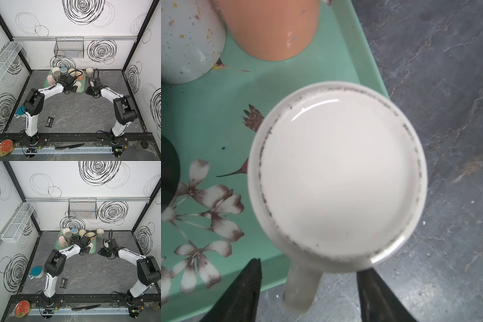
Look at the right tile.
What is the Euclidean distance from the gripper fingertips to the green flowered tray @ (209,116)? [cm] 14.6
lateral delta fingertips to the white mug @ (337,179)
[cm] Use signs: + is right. +1.2
